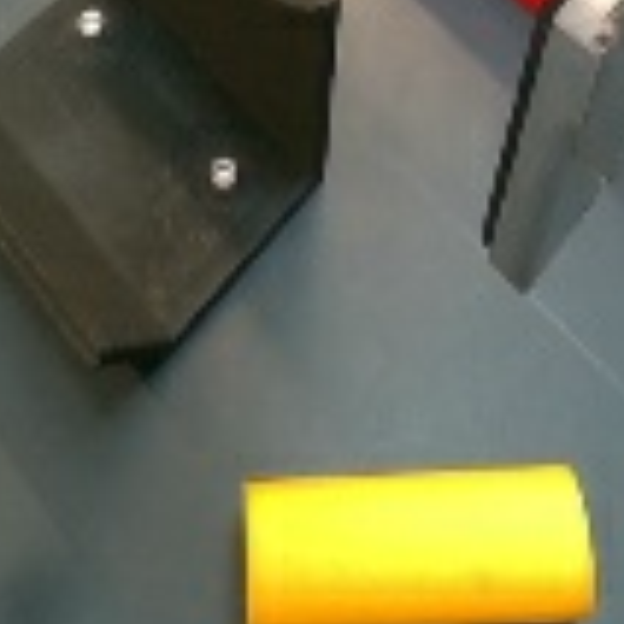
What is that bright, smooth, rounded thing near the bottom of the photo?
A yellow cylinder.

Estimate the extra distance from the camera to the spot located at (x=120, y=138) compared with the yellow peg located at (x=420, y=556).
2.5 in.

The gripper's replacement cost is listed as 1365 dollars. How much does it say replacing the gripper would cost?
Replacing the gripper would cost 1365 dollars.

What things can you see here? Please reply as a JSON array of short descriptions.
["yellow cylinder", "dark angled part with two shiny fasteners", "grey part with a black ridged edge", "small bit of something red", "grey-blue surface"]

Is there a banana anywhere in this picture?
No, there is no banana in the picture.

Which is the more distant of point (x=261, y=520) and point (x=597, y=214)?
Point (x=597, y=214).

